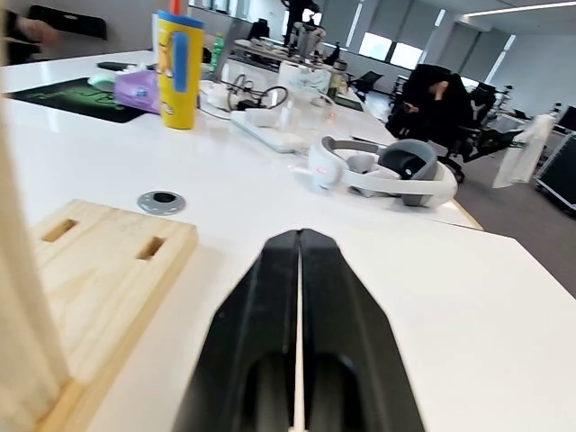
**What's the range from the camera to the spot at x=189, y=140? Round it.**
22 in

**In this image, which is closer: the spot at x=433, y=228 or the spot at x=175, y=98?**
the spot at x=433, y=228

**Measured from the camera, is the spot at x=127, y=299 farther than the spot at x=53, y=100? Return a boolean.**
false

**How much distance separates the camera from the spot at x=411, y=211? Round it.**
21 in

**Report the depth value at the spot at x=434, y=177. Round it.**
20 in

